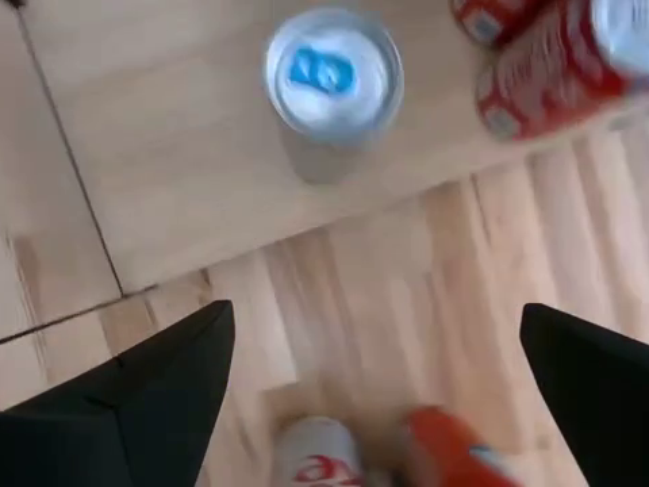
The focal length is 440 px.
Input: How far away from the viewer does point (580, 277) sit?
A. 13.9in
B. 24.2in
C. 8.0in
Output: A
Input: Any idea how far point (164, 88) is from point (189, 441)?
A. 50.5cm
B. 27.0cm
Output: B
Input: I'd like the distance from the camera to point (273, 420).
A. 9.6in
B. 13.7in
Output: B
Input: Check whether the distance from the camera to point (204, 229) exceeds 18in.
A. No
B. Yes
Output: A
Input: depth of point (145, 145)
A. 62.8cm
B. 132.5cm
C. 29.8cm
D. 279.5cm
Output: C
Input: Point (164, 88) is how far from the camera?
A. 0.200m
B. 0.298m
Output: B
